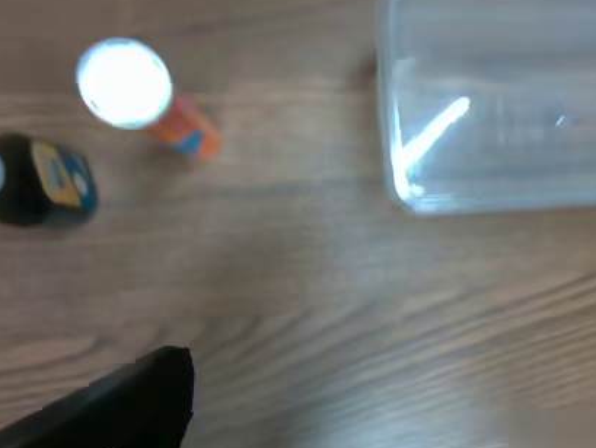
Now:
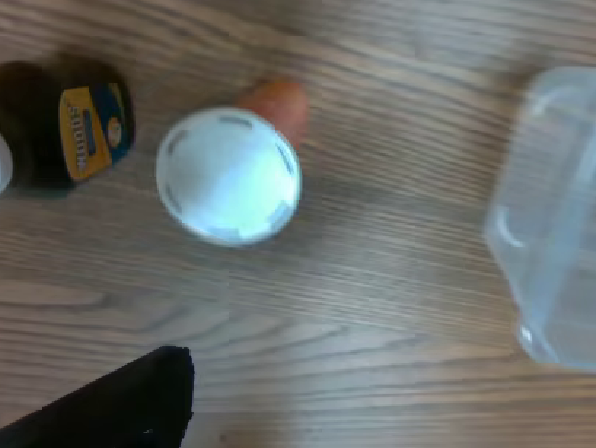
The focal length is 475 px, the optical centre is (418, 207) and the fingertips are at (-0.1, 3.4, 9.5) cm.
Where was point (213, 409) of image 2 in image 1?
[213, 427]
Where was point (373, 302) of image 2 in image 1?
[322, 280]
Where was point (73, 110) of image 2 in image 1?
[44, 156]
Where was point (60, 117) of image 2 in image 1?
[34, 157]
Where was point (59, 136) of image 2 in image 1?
[35, 168]
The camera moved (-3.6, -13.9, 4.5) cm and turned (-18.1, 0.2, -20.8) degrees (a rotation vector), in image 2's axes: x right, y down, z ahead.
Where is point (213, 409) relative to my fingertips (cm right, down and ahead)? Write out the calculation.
In image 1: (213, 427)
Lens distortion: small
Without the rotation = (213, 427) rotated by (18.1, -0.2, 20.8) degrees = (189, 187)
Parallax in y = 187 - 409 = -222 px
Pixels from centre = 187 - 207 = -20 px
Depth = (focal length * move down - pixels from centre * move ahead) / parallax = (475 * (-13.9) - (-20) * 4.5) / (-222) = (-6602.5 - (-90)) / (-222) = -6512.5 / (-222) = 29.3 cm
Right of the camera: about -12.7 cm
Down from the camera: about 12.6 cm
From the fingertips = (right, down, depth) - fingertips = (-12.7, 12.6, 29.3) - (-0.1, 3.4, 9.5) = (-12.6, 9.2, 19.8) cm
Between the fingers? no
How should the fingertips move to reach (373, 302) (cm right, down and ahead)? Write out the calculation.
In image 1: (322, 280)
Lens distortion: small
Without the rotation = (322, 280) rotated by (18.1, -0.2, 20.8) degrees = (326, 92)
Parallax in y = 92 - 302 = -210 px
Pixels from centre = 92 - 207 = -115 px
Depth = (focal length * move down - pixels from centre * move ahead) / parallax = (475 * (-13.9) - (-115) * 4.5) / (-210) = (-6602.5 - (-517.5)) / (-210) = -6085 / (-210) = 29.0 cm
Right of the camera = (x - centre x) * depth / focal length = (373 - 418) * 29.0 / 475 = -2.7 cm
Down from the camera = (y - centre y) * depth / focal length = (302 - 207) * 29.0 / 475 = 5.8 cm
From the fingertips = (right, down, depth) - fingertips = (-2.7, 5.8, 29.0) - (-0.1, 3.4, 9.5) = (-2.6, 2.4, 19.5) cm
Between the fingers? no
